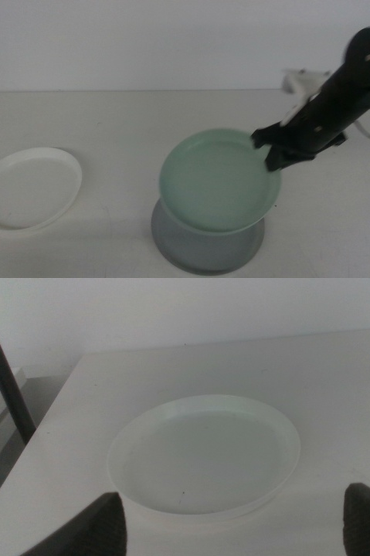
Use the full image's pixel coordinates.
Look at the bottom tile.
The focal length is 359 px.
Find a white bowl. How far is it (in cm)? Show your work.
Location: (203, 453)
Opposite edges: (114, 439), (294, 469)
Size in pixels = √((294 - 114)² + (469 - 439)²) = 182 px
Real size ≈ 18.5 cm
Depth = focal length · real size / size in pixels = 359 · 18.5 / 182 = 36.5 cm
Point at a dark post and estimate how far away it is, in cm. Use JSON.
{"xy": [0, 358], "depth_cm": 38.3}
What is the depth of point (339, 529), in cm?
28.1
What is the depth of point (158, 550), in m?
0.277
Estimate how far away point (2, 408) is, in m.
0.506
